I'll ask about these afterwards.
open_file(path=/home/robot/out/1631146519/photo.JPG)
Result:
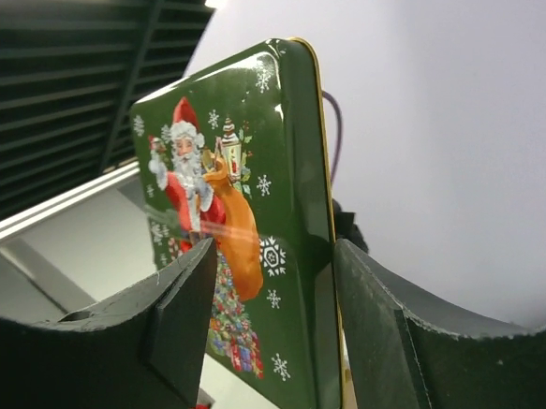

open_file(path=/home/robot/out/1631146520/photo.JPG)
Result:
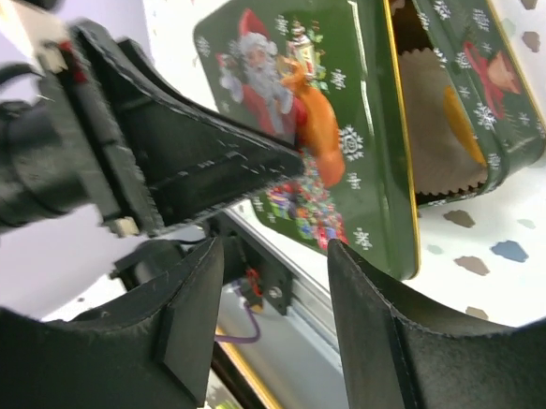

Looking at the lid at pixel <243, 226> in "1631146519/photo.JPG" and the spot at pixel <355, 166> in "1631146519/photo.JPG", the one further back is the spot at pixel <355, 166> in "1631146519/photo.JPG".
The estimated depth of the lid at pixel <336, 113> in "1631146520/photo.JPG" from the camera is 17.9 centimeters.
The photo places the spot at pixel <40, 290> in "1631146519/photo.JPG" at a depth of 264.4 centimeters.
